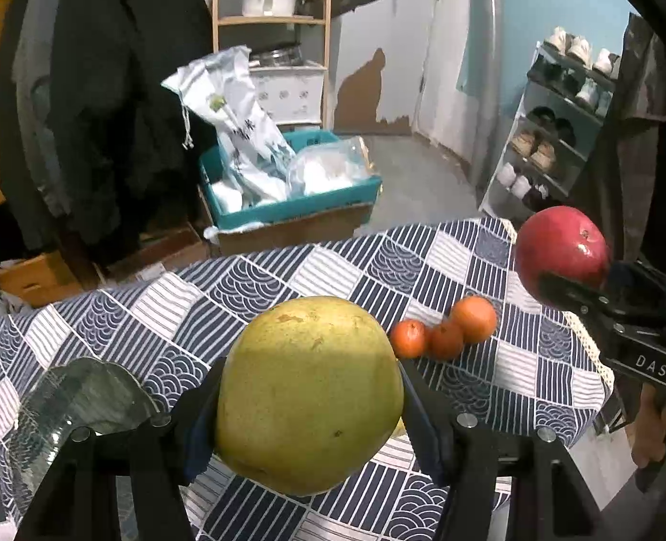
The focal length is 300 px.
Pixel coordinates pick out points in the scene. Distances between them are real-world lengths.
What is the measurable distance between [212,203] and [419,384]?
52.4 cm

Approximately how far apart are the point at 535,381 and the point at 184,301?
473 millimetres

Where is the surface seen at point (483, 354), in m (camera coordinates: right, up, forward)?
(0.203, -0.109, 0.345)

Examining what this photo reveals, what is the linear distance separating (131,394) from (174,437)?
0.260 m

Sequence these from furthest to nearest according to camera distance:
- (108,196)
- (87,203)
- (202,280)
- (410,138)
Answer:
1. (410,138)
2. (108,196)
3. (87,203)
4. (202,280)

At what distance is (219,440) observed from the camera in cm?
7.0

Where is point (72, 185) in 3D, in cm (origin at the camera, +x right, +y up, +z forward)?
(-46.4, 16.4, 35.6)

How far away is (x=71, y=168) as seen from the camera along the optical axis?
0.337 m

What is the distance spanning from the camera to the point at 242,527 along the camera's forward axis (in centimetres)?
16.6

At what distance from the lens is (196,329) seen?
0.966 feet

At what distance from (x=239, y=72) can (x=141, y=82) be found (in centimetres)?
20.7

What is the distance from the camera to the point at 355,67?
1.366 m

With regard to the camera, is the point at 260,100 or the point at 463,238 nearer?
the point at 463,238

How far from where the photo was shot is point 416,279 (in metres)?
0.409

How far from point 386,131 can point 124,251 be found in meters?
1.683

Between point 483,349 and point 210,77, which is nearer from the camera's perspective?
point 483,349

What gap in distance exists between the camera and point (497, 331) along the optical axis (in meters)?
0.370

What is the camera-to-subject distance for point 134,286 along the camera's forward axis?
0.312m

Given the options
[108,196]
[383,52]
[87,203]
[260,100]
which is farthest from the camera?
[383,52]

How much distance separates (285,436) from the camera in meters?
0.065

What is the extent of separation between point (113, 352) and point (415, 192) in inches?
51.61

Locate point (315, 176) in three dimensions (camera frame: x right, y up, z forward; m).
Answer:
(-0.035, 0.196, 0.587)
